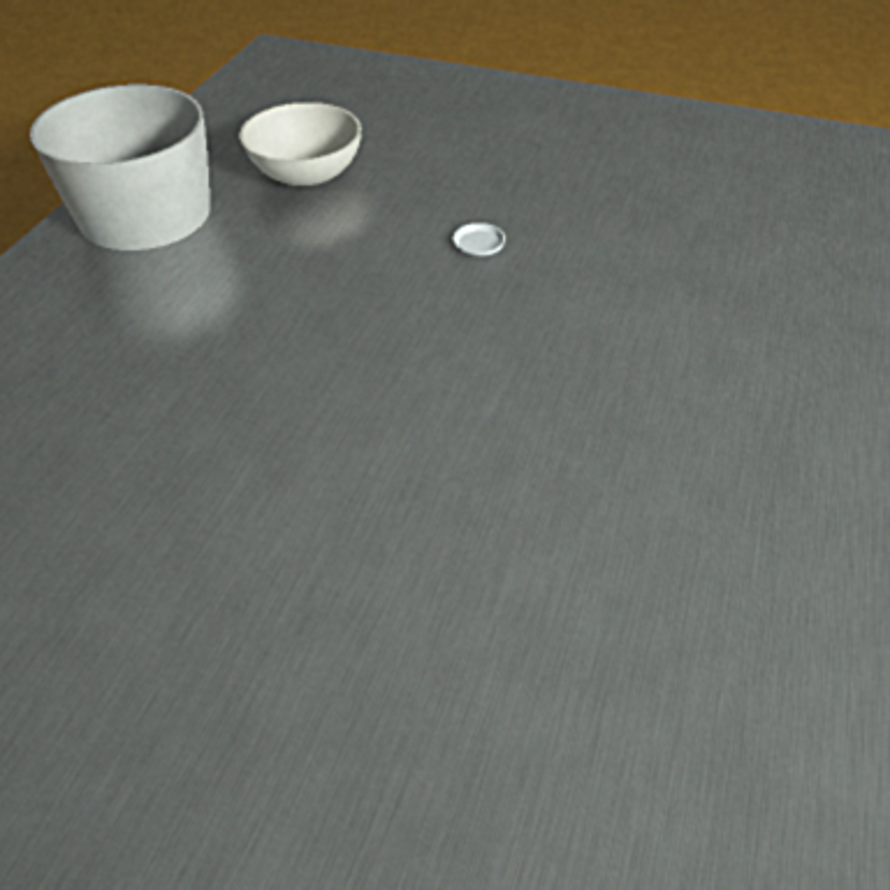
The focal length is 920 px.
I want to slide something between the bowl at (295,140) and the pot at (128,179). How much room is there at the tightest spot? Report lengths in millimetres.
41

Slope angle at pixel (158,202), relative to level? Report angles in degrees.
82

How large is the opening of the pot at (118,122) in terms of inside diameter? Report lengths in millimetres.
153

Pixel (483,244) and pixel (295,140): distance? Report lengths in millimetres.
281

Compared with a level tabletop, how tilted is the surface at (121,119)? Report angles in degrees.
83

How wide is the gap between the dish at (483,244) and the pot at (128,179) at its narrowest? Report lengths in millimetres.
257

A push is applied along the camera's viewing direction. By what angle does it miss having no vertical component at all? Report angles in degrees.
46

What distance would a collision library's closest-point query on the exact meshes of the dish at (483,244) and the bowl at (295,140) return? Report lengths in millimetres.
151

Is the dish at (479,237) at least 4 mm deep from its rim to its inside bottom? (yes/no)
yes

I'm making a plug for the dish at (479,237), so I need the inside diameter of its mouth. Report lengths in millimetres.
48

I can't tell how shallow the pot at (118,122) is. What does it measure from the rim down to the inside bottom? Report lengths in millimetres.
96

